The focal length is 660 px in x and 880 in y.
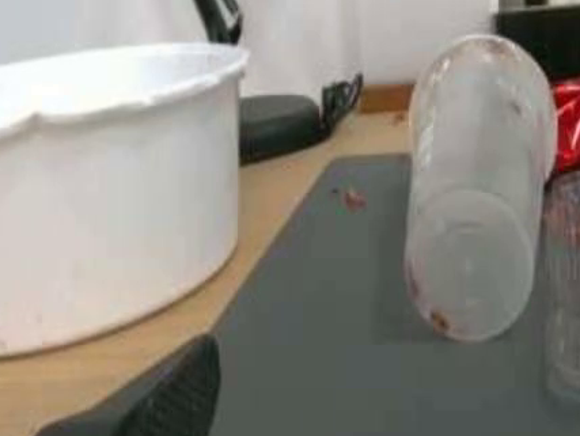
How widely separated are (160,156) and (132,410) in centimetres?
26.4

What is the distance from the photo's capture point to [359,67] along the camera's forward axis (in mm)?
801

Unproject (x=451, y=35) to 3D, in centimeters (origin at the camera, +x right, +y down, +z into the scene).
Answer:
(17.6, -15.0, 73.0)

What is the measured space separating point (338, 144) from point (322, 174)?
0.09 meters

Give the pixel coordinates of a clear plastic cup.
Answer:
[476,188]

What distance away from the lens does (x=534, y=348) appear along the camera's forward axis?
0.903 ft

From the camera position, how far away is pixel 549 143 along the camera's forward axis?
0.36 m

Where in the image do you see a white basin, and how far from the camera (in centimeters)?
(26, 188), 33.0 centimeters

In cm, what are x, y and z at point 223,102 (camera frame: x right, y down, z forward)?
(-3.4, -4.6, 38.4)

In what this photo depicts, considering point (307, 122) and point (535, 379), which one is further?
point (307, 122)

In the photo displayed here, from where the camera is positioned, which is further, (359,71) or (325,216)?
(359,71)

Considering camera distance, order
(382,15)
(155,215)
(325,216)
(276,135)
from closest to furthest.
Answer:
(155,215)
(325,216)
(276,135)
(382,15)

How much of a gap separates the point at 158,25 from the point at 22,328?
0.55 m

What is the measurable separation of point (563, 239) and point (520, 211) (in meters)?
0.09

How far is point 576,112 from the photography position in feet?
1.39

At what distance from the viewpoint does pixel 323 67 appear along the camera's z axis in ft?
2.68

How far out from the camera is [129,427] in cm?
9.4

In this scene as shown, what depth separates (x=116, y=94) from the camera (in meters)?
0.52

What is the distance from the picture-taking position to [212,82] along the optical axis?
1.196 feet
